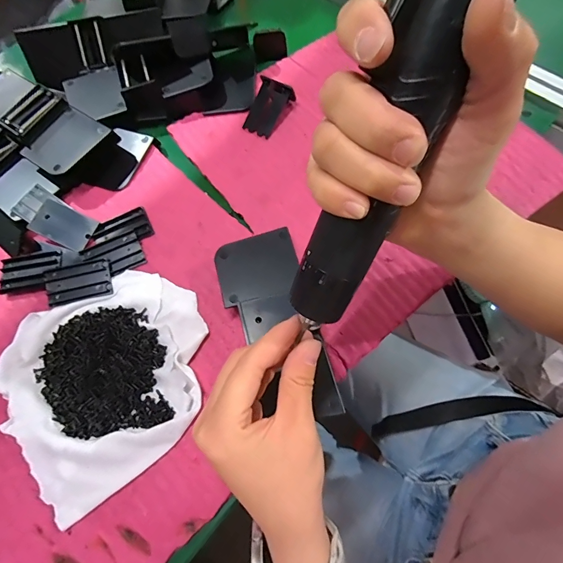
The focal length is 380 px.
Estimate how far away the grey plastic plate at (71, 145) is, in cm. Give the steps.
Endpoints: (37, 166), (91, 118)
True span ≈ 7.1 cm
Span in pixels = √((91 − 37)² + (166 − 118)²) = 72 px
Depth = focal length × true span / span in pixels = 380 × 7.1 / 72 = 37.5 cm
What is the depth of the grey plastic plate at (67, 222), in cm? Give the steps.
Endpoints: (37, 211), (90, 238)
True span ≈ 5.7 cm
Span in pixels = √((90 − 37)² + (238 − 211)²) = 59 px
Depth = focal length × true span / span in pixels = 380 × 5.7 / 59 = 36.7 cm
